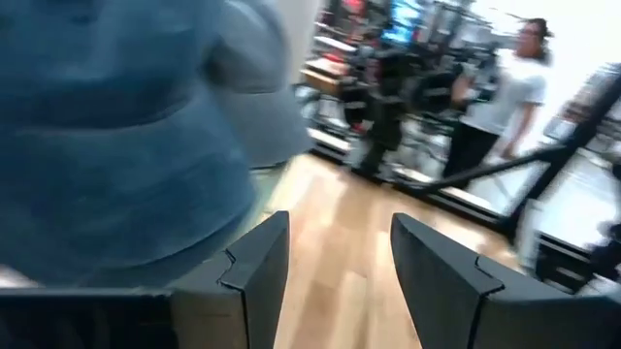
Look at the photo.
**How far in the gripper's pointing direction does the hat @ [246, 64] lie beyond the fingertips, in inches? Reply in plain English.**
Roughly 9.1 inches.

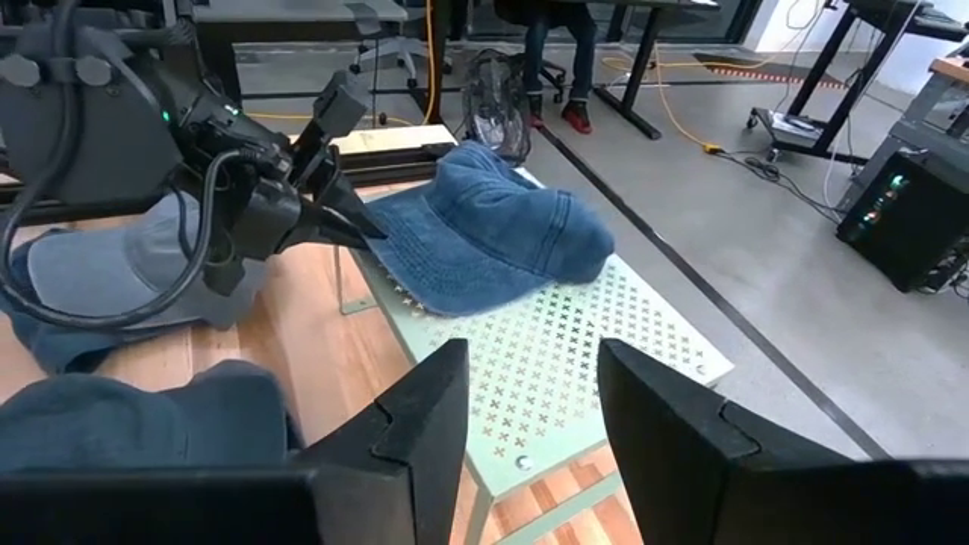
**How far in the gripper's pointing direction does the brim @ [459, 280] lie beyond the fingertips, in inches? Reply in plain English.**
Roughly 11.0 inches.

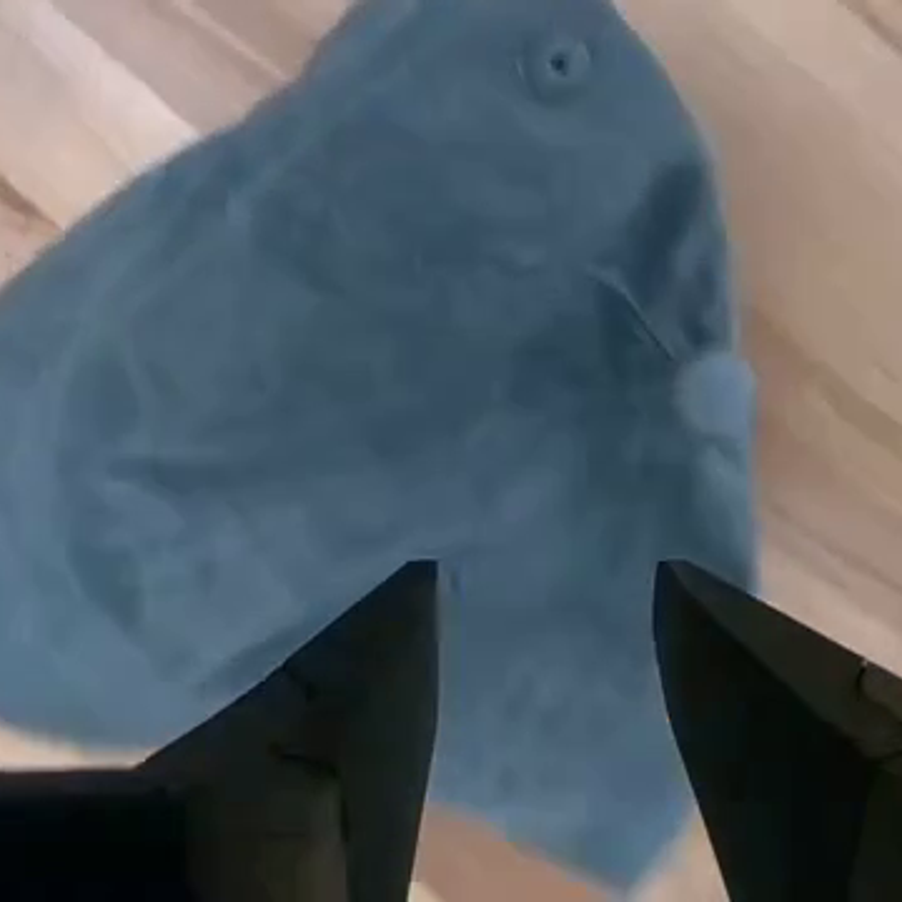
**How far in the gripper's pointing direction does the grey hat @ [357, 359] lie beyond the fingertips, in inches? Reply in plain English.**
Roughly 3.1 inches.

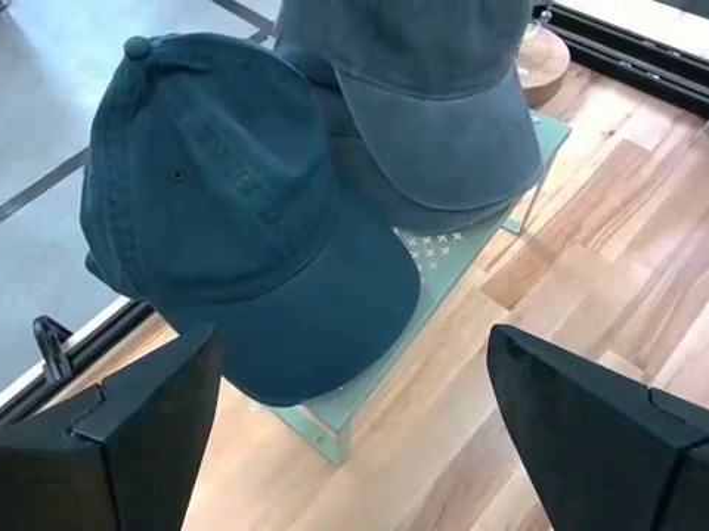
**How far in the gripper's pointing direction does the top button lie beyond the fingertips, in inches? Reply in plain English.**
Roughly 7.4 inches.

